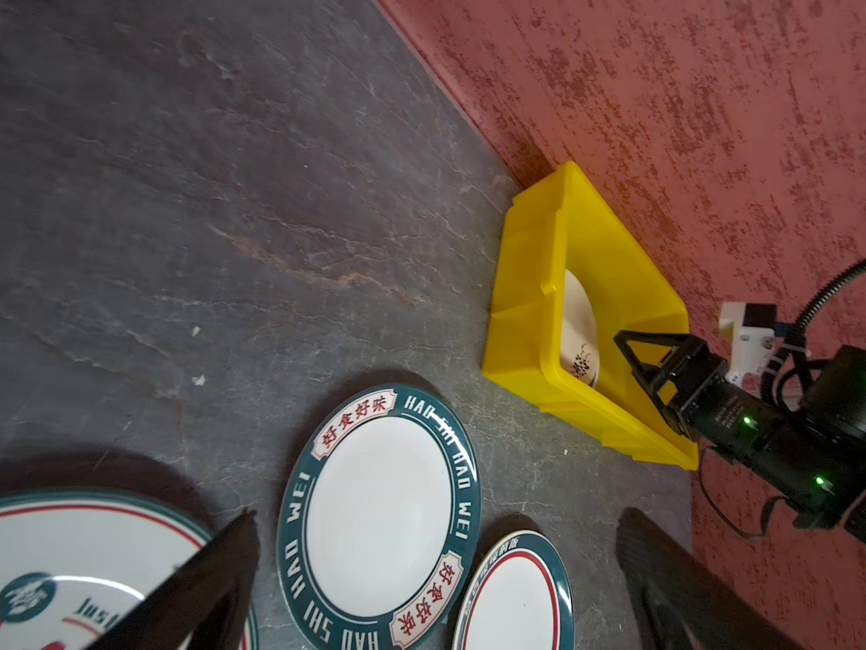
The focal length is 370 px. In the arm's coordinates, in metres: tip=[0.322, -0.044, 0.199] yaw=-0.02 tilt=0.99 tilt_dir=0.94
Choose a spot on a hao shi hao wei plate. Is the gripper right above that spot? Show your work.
Hao shi hao wei plate: at (382, 499)
Where the gripper would land: (241, 474)
Offset right in the picture ~ 0.104 m
Offset up in the picture ~ -0.024 m
Picture right, in the arm's axes = (cos(yaw), sin(yaw)) = (cos(-0.02), sin(-0.02)) = (1.000, -0.020)
Picture up, in the arm's axes = (-sin(yaw), cos(yaw)) = (0.020, 1.000)
Move = offset right * picture right + offset up * picture up = 0.104 * (1.000, -0.020) + (-0.024) * (0.020, 1.000) = (0.104, -0.026) m
Goal = tip + move = (0.322, -0.044) + (0.104, -0.026) = (0.426, -0.070) m
Distance to move = sqrt(0.104**2 + (-0.026)**2) = 0.107 m
Lined up (within 0.02 m)? 0.107 >= 0.02, so no
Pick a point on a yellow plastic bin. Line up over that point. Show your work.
Yellow plastic bin: at (563, 228)
Where the gripper would land: (241, 474)
Offset right in the picture ~ 0.244 m
Offset up in the picture ~ 0.211 m
Picture right, in the arm's axes = (cos(yaw), sin(yaw)) = (cos(-0.02), sin(-0.02)) = (1.000, -0.020)
Picture up, in the arm's axes = (-sin(yaw), cos(yaw)) = (0.020, 1.000)
Move = offset right * picture right + offset up * picture up = 0.244 * (1.000, -0.020) + 0.211 * (0.020, 1.000) = (0.248, 0.206) m
Goal = tip + move = (0.322, -0.044) + (0.248, 0.206) = (0.570, 0.162) m
Distance to move = sqrt(0.248**2 + 0.206**2) = 0.322 m
Lined up to begin with (within 0.02 m)? 0.322 >= 0.02, so no
